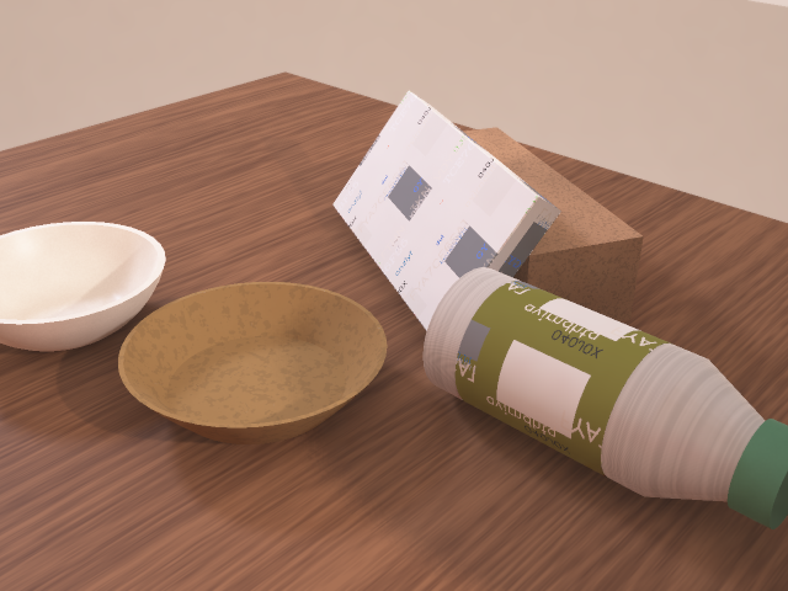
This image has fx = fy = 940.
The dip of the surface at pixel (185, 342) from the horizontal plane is 49°.
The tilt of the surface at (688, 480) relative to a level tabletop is 82°.
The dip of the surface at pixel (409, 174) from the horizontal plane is 54°.
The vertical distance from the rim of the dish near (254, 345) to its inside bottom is 1.7 cm.
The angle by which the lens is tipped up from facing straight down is 60°.
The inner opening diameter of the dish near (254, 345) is 9.4 cm.
